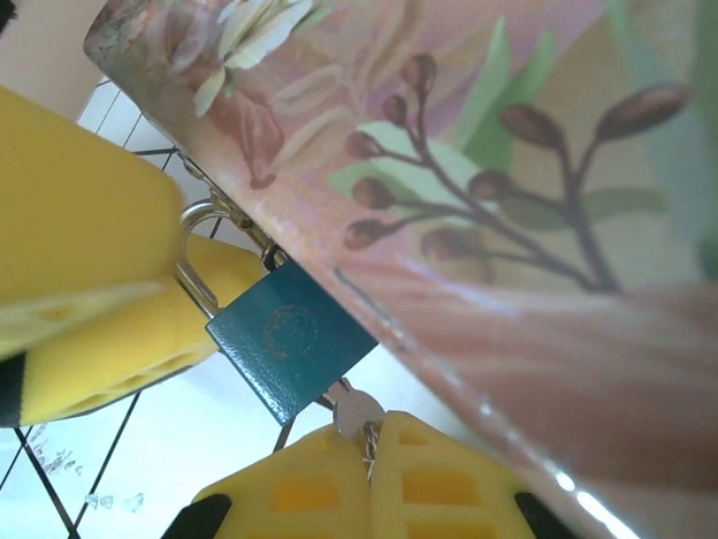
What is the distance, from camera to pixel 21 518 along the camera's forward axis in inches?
9.06

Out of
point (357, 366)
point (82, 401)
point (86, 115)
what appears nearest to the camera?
point (82, 401)

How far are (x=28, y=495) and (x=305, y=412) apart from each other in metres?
0.196

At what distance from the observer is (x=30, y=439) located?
26.2 cm

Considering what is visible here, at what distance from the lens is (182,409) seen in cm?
18.6

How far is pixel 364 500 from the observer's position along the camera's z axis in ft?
0.205

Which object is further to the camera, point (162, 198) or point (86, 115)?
point (86, 115)

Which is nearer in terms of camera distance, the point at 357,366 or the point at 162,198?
the point at 162,198

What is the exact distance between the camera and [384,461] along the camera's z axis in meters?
0.071

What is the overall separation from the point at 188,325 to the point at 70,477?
18.3cm

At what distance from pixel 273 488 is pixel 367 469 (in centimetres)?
1.5

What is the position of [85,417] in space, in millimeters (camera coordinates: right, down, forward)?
(-142, 77, 233)

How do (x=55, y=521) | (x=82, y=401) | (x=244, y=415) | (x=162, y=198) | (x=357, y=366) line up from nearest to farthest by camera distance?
(x=162, y=198)
(x=82, y=401)
(x=357, y=366)
(x=244, y=415)
(x=55, y=521)

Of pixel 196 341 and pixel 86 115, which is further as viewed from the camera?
pixel 86 115

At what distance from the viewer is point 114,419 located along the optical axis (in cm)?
21.5

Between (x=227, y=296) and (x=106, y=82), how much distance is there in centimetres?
52.3

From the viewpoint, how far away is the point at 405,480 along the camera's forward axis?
6.7 cm

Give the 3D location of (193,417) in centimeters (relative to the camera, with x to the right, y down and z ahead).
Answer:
(-6.6, 5.9, 17.9)

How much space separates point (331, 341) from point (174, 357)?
0.048 metres

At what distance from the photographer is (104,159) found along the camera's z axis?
56 mm

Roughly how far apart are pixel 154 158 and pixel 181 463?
0.743 feet

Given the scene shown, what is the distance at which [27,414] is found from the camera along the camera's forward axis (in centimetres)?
10.0

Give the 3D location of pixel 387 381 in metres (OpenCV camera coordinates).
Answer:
(0.008, 0.033, 0.132)
